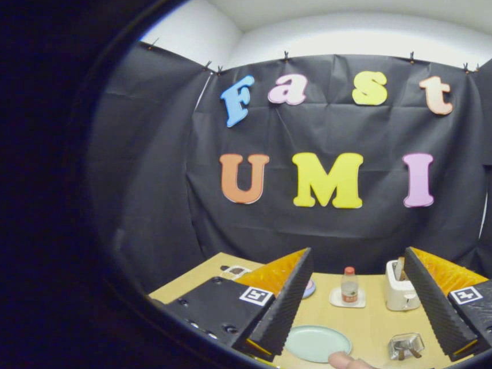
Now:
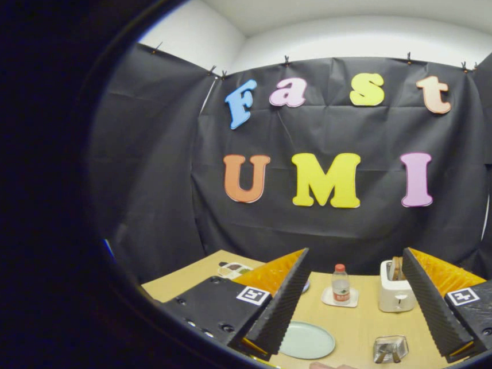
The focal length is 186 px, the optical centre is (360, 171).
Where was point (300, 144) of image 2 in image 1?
[301, 143]
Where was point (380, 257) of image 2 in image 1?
[382, 257]
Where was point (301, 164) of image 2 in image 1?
[302, 164]
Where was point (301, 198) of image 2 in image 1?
[302, 199]
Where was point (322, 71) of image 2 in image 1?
[323, 68]
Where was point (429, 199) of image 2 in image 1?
[430, 200]
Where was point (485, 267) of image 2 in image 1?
[483, 265]
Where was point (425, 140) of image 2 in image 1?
[427, 141]
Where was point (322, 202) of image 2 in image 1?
[324, 202]
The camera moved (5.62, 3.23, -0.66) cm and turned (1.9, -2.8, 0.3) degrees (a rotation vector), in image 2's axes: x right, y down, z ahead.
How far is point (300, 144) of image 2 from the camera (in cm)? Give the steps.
Match in image 1: (301, 143)
Lens distortion: too large to triangulate
Depth by eye ≈ 92.0 cm
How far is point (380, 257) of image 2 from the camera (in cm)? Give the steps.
Match in image 1: (382, 257)
Lens distortion: too large to triangulate
Depth by eye ≈ 85.7 cm
